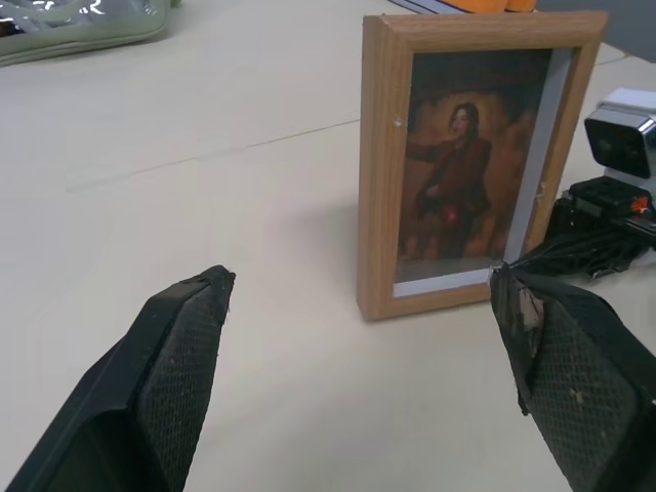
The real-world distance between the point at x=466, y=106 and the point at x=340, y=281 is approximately 11.8cm.
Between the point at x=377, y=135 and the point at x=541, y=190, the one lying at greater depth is the point at x=541, y=190.
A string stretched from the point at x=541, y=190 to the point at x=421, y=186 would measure 6.8cm.
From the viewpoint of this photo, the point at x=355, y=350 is 21.5cm away.
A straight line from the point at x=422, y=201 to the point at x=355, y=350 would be 8.5cm long.
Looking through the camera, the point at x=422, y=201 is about 20.1cm away.
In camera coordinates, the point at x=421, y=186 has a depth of 19.7cm.
